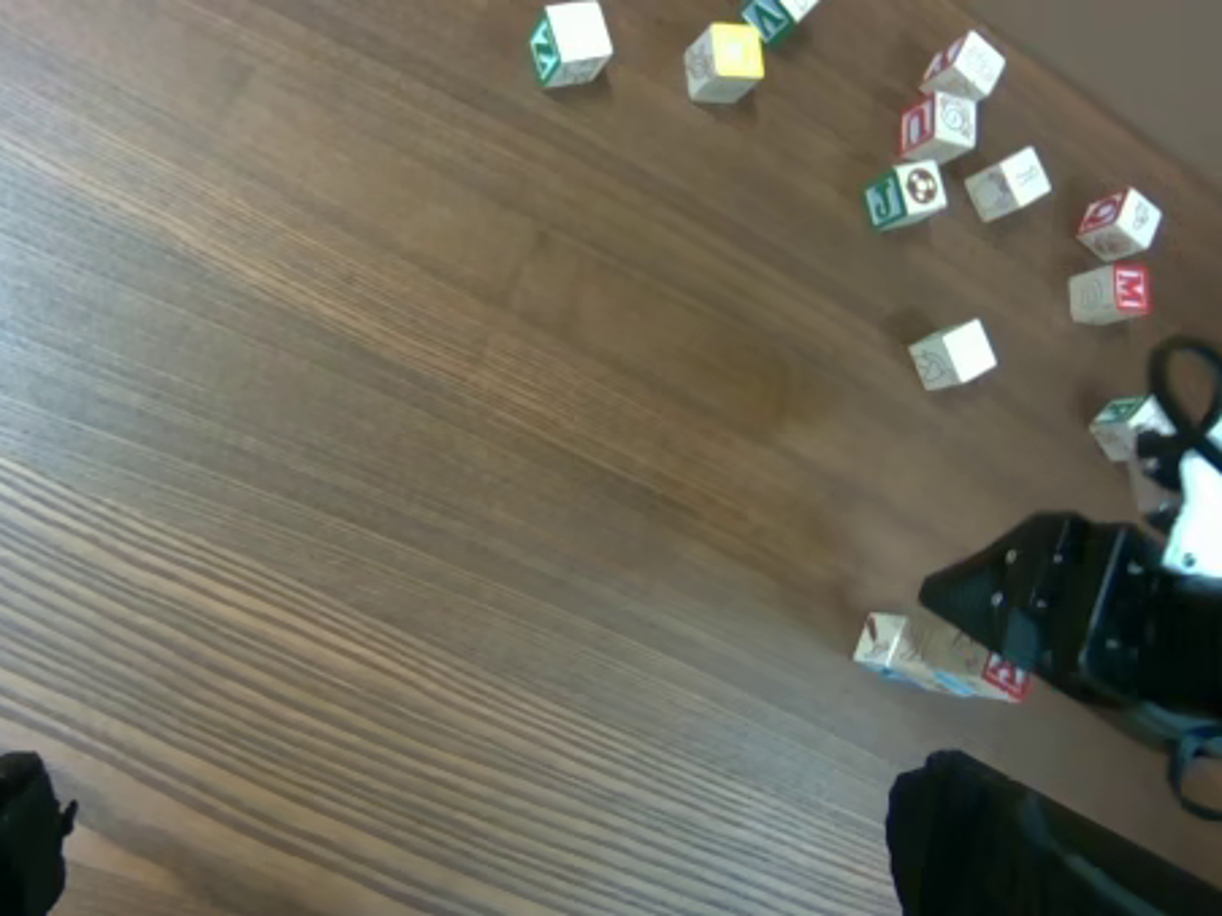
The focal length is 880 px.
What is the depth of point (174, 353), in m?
0.41
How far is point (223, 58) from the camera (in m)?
0.43
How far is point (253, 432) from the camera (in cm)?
42.1
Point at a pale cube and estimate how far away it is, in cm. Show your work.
Location: (570, 42)
Edges: (532, 46), (611, 46)
Size in the image = 611 - 532 = 79 px
Real size ≈ 4.1 cm
Depth = focal length · real size / size in the image = 880 · 4.1 / 79 = 45.7 cm
